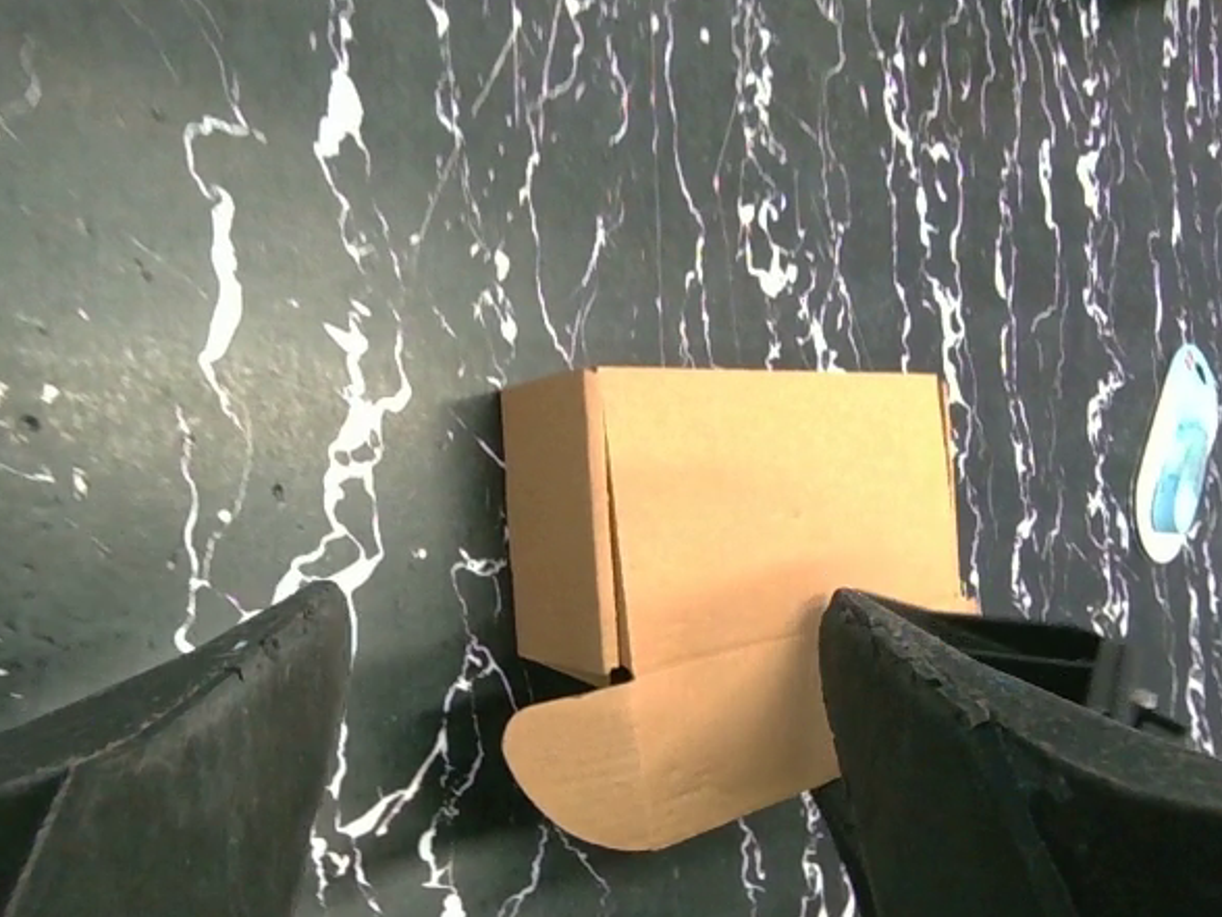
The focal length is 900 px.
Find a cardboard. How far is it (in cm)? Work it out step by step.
Pixel: (724, 491)
Endpoints: (737, 371), (737, 818)
Apparent size = 818 - 371 = 447 px
True size ~ 14.0 cm
Distance from the camera = focal length * true size / apparent size = 900 * 14.0 / 447 = 28.2 cm
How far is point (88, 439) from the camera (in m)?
0.233
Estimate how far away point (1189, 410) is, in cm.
62.3
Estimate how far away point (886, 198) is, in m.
0.435
